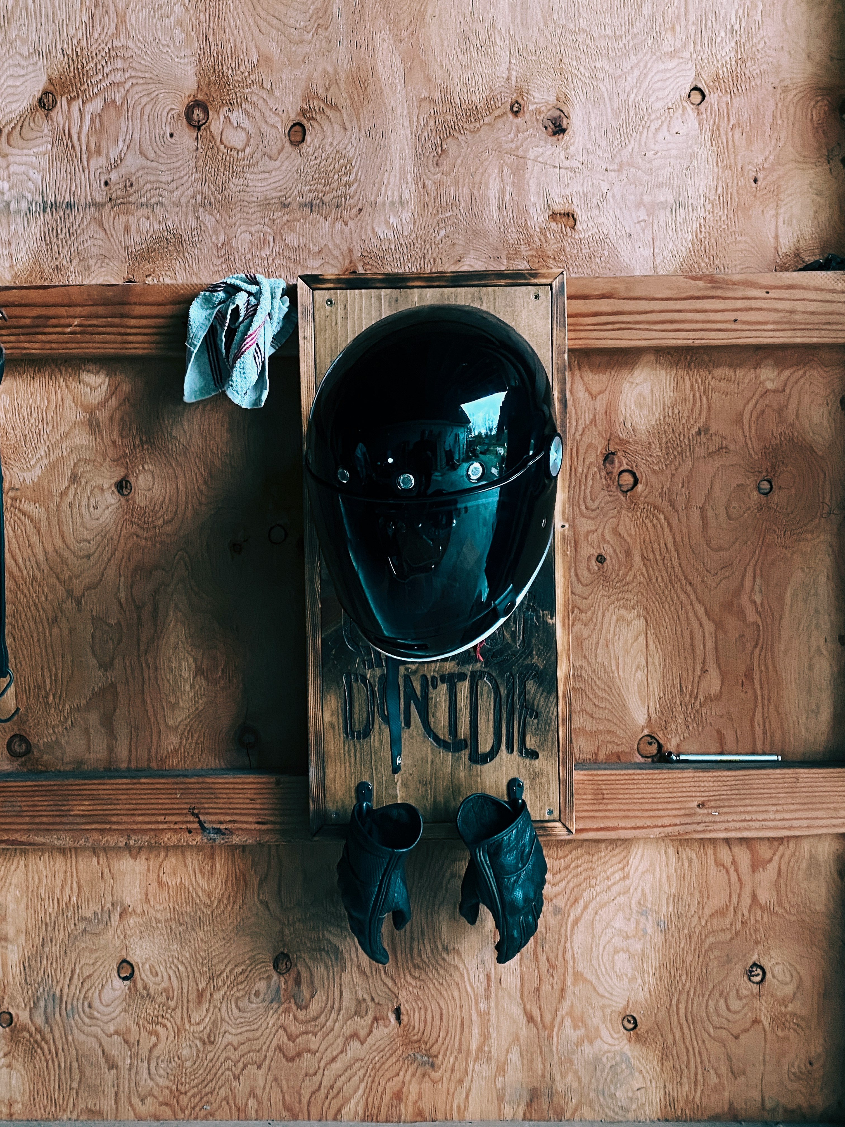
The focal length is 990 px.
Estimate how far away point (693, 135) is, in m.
0.953
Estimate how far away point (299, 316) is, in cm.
89.6
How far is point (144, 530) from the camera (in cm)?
96.1
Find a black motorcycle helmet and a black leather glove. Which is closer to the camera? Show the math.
Black motorcycle helmet: at (434, 478), depth ≈ 72.1 cm
Black leather glove: at (503, 867), depth ≈ 86.2 cm
Depths: 72.1 < 86.2
Closer: black motorcycle helmet
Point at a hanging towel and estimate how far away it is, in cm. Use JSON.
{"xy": [235, 338], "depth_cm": 88.6}
